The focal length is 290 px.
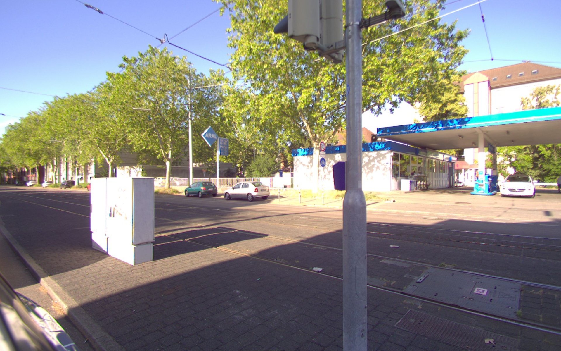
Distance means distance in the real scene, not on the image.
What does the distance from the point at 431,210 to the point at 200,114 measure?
86.5 ft

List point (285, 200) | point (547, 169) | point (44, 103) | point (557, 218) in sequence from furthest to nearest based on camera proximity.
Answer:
point (44, 103) > point (547, 169) > point (285, 200) > point (557, 218)

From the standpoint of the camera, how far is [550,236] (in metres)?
6.70

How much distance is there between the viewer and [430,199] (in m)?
17.8

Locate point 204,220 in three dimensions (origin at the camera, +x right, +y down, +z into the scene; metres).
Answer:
(-2.38, 1.49, 9.71)

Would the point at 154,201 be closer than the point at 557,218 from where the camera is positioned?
Yes

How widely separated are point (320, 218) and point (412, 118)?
5908 cm

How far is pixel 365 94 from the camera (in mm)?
1866

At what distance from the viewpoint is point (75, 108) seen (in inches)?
1673

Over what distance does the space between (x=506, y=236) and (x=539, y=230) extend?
2.22 m

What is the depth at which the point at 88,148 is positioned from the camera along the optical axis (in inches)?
1719

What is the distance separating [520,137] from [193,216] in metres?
27.5

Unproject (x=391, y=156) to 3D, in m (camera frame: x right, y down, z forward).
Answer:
(9.05, -1.38, 22.92)

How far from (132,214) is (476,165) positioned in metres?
54.4

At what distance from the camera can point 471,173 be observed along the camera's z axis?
4772 cm

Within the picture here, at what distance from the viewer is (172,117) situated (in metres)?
31.0

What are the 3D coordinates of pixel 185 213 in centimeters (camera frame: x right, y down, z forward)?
(-376, 158, 1213)

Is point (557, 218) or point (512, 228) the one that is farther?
point (557, 218)

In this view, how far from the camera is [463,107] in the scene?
4859 centimetres

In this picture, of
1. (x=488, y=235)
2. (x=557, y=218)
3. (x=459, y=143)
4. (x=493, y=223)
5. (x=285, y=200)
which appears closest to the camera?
(x=488, y=235)

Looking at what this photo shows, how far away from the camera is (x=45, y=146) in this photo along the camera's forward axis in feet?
191

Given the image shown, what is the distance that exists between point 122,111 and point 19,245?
88.0 feet

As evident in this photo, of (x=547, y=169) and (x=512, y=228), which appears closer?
(x=512, y=228)
